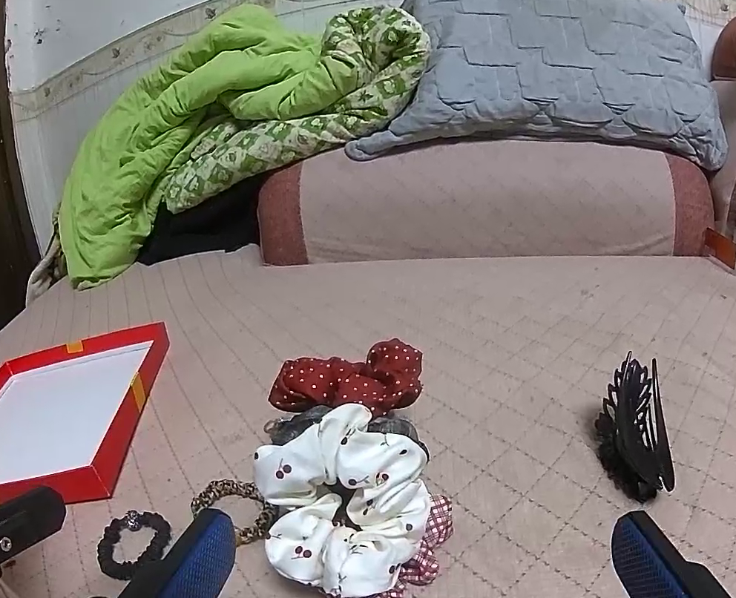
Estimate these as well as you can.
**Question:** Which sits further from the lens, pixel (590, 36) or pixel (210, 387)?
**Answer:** pixel (590, 36)

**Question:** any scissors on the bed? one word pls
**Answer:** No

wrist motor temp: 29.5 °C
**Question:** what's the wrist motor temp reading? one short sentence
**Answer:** The wrist motor temperature reads 29.5 °C.

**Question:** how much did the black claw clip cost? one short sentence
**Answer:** I can't tell the clip's price from a photo.

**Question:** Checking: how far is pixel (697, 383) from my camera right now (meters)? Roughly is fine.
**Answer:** ~0.32 m

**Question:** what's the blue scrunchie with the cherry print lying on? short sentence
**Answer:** The cherry-print scrunchie is white, not blue, and it's in a pile with other scrunchies on the pink quilted cover.

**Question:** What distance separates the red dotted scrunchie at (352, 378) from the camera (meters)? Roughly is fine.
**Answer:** ~0.26 m

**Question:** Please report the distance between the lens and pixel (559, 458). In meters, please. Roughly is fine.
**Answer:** ~0.28 m

